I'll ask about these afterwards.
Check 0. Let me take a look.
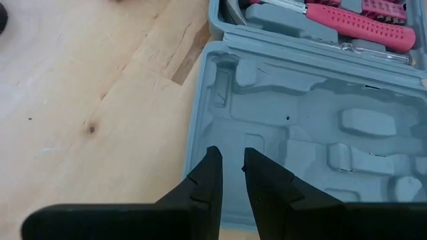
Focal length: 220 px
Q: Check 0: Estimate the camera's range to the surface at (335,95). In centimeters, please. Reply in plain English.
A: 18.4 cm.
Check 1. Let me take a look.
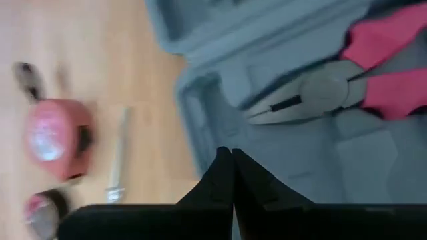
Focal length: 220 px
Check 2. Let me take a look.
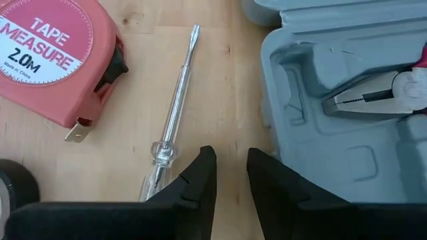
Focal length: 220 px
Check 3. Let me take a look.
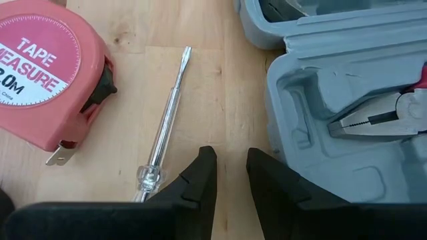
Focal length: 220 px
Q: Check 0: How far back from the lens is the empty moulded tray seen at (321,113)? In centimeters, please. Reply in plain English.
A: The camera is 17.8 cm from the empty moulded tray seen at (321,113).
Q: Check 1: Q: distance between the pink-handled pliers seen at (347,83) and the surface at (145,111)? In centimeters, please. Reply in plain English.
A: About 13.1 cm apart.
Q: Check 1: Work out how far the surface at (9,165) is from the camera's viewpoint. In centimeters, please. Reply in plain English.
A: About 23.1 cm.
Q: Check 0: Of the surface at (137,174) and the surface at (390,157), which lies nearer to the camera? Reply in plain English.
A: Pretty sure it's the surface at (137,174).
